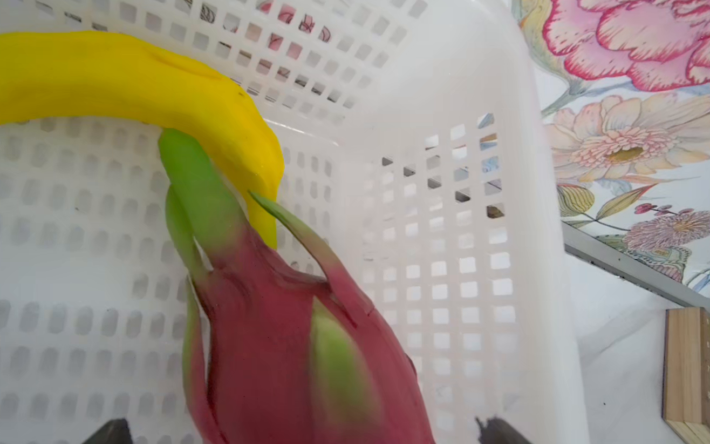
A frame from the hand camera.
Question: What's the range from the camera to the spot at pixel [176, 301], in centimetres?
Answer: The z-distance from the camera to the spot at pixel [176, 301] is 15.6 cm.

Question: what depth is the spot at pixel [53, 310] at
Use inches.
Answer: The spot at pixel [53, 310] lies at roughly 5.1 in from the camera.

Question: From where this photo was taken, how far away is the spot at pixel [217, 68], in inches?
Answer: Relative to the camera, the spot at pixel [217, 68] sits at a depth of 6.7 in.

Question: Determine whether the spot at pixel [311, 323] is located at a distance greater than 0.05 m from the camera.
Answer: Yes

